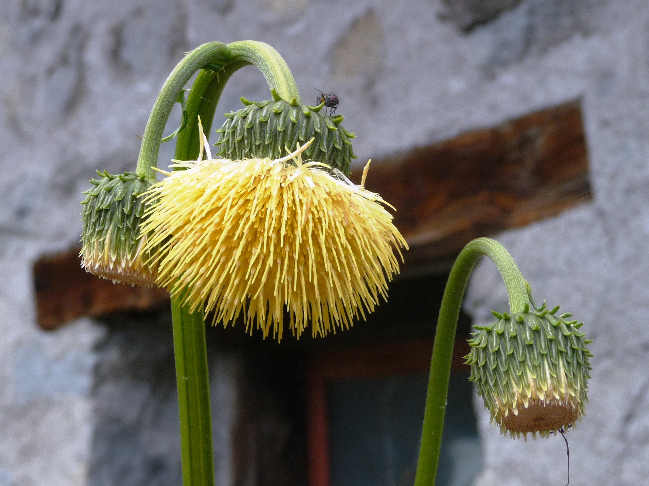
the brown flower base at (540, 417) len (millimeters)	15
lens-to-green flower bud at (285, 133) distance (millimeters)	182
max dimension of the green flower bud at (285, 133) (millimeters)	24
the yellow florets at (272, 242) depth from viewpoint (millimeters)	169
